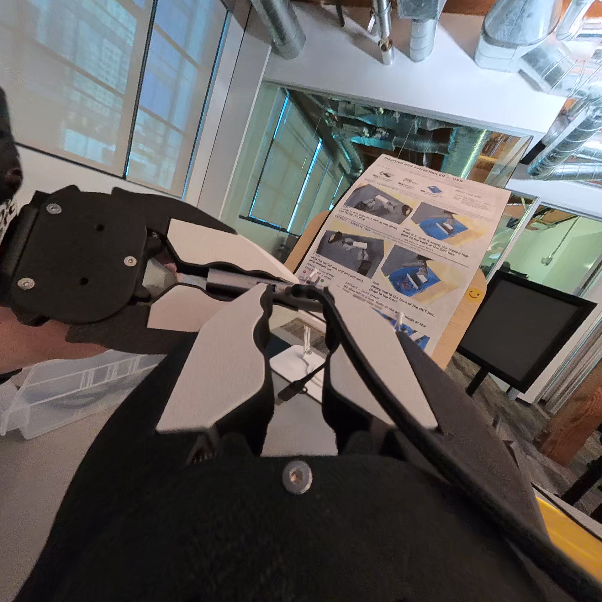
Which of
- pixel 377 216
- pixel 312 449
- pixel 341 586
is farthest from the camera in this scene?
pixel 377 216

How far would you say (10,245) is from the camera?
116 mm

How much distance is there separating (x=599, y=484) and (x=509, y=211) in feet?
11.016

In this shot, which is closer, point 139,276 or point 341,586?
point 341,586

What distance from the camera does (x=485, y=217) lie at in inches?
18.51

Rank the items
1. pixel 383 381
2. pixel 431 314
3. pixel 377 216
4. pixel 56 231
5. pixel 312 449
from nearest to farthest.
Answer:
1. pixel 383 381
2. pixel 56 231
3. pixel 312 449
4. pixel 431 314
5. pixel 377 216

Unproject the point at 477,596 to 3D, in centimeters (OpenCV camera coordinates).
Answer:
(2.6, 4.3, 3.7)

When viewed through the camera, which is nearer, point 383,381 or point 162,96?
point 383,381

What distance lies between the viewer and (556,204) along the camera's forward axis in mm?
3008

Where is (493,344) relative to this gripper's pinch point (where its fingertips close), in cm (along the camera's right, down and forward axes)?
(63.8, 14.9, 68.8)

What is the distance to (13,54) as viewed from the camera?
1.709 metres

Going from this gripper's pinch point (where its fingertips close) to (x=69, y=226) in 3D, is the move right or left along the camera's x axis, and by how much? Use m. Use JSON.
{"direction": "left", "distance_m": 0.116}

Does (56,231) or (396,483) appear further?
(56,231)

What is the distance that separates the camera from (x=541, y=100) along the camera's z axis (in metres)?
2.028

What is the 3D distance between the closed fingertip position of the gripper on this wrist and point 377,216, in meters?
0.412

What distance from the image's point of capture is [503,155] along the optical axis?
2.856 m

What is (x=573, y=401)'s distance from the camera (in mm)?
2180

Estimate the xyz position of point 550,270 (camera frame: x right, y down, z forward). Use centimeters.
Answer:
(397.3, -48.1, 401.8)

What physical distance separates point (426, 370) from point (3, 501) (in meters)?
0.335

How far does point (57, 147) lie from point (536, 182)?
4.950 meters

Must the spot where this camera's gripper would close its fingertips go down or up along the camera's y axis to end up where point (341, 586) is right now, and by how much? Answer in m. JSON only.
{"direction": "down", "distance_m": 0.050}

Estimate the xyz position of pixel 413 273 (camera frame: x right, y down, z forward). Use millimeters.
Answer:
(198, -49, 447)

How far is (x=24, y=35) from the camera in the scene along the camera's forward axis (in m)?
1.713

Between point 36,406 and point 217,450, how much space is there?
0.937 ft

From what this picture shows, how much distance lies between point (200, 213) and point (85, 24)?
3117 mm

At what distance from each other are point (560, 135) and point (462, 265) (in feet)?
9.944

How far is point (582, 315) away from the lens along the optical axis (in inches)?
26.98
